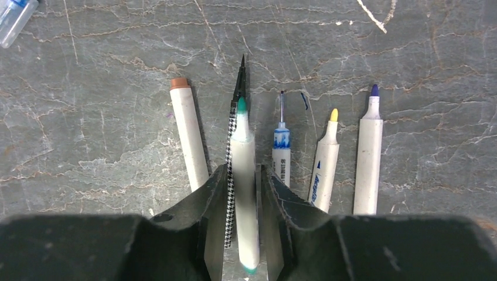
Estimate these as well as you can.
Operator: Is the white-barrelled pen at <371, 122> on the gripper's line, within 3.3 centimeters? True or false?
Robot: False.
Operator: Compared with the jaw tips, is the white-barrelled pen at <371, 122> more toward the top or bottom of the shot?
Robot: Top.
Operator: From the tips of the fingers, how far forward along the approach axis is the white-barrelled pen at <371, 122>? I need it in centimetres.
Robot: 1.9 centimeters forward.
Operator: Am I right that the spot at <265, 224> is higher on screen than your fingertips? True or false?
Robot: False.
